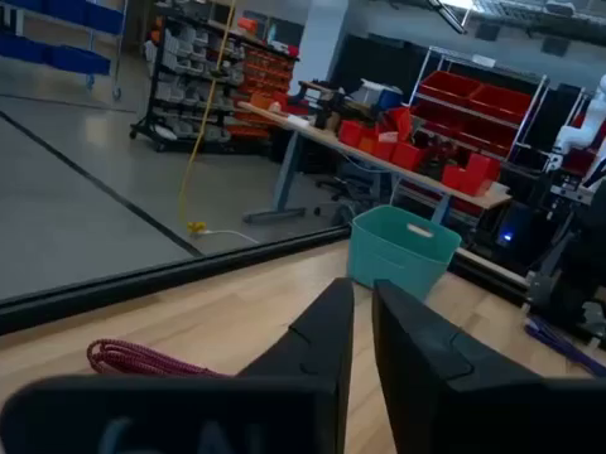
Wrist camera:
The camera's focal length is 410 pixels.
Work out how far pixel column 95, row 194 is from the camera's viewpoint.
Around 9.0 ft.
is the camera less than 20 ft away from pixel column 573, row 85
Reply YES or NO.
YES.
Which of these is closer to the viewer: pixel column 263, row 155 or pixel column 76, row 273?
Pixel column 76, row 273.
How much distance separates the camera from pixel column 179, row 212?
Around 9.4 ft.
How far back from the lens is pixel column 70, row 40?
Around 16.7 ft.
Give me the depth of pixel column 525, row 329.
Around 1.9 ft.
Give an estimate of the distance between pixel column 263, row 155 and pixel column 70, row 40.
Around 8.7 ft.
